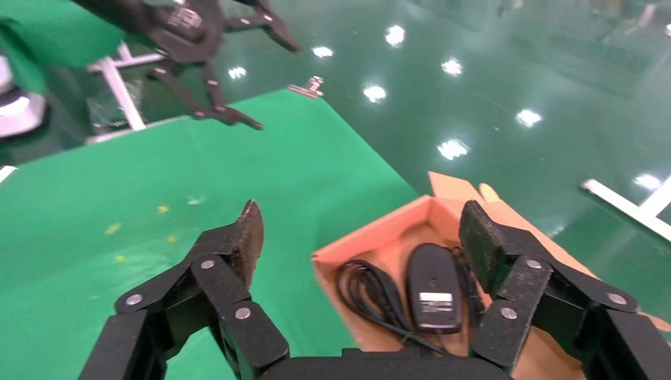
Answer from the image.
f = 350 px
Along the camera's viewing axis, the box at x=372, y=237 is 17.0 in out.
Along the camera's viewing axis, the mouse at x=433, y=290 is 15.4 in out.
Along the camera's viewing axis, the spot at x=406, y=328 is 14.7 in out.
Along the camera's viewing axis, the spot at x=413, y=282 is 15.7 in out.
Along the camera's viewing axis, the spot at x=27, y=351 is 14.2 in out.
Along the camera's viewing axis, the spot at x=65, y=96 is 83.6 in out.
